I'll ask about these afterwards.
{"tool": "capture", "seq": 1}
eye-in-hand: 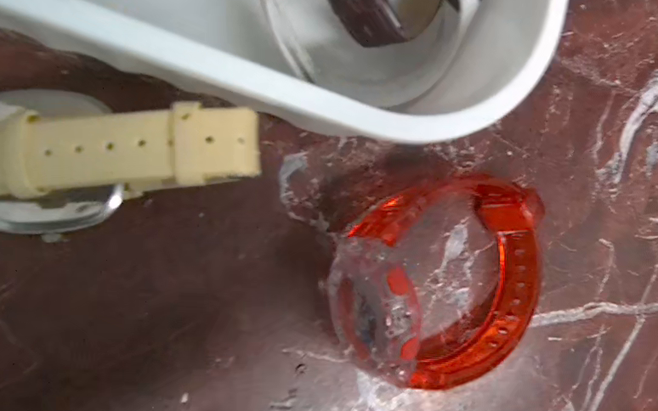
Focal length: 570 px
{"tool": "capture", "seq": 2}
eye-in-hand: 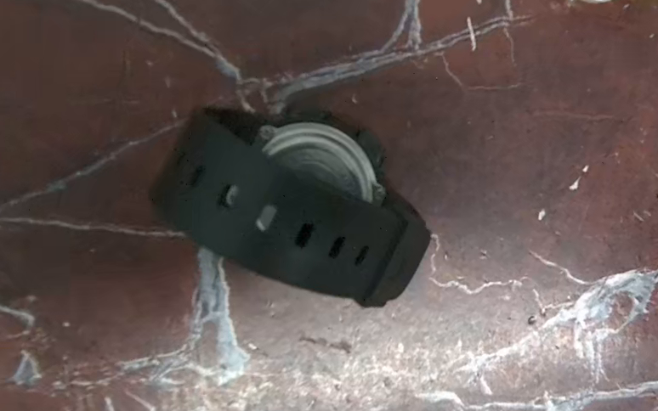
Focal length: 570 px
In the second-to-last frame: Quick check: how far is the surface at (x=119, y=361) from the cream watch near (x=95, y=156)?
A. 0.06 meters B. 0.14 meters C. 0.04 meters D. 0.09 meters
A.
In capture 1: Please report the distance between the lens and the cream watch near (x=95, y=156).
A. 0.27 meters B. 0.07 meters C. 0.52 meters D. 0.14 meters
D.
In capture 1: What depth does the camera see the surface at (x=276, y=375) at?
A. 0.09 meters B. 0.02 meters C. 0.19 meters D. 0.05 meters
C.
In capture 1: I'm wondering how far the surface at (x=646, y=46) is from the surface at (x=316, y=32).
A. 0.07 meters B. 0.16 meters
B.
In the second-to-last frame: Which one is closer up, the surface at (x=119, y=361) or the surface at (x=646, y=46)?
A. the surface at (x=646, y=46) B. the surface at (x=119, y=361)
B.
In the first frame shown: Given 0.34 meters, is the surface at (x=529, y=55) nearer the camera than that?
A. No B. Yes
B.
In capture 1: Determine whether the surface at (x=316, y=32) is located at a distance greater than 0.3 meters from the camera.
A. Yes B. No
B.
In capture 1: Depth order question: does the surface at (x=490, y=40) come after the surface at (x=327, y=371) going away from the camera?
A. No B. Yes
A.
